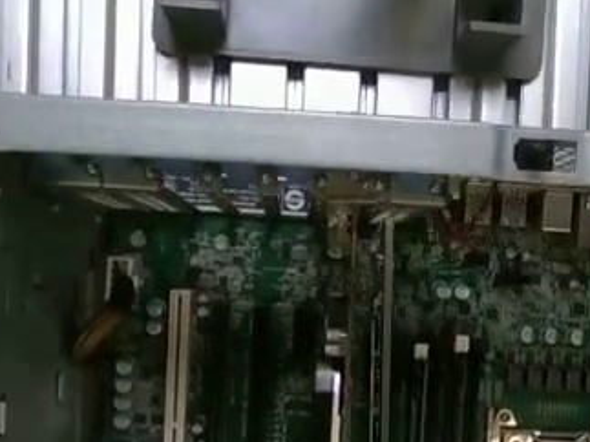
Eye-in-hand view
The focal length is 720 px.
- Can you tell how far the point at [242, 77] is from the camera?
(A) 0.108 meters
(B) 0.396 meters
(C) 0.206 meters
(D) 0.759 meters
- B
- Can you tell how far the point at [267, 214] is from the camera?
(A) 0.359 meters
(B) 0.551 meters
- A
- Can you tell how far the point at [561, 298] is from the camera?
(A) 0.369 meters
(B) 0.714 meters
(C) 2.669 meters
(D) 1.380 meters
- A
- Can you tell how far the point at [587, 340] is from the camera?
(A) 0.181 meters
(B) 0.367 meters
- B
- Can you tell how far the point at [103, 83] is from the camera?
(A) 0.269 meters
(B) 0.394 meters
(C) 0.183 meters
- B
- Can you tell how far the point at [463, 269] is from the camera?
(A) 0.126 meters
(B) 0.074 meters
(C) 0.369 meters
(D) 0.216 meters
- C
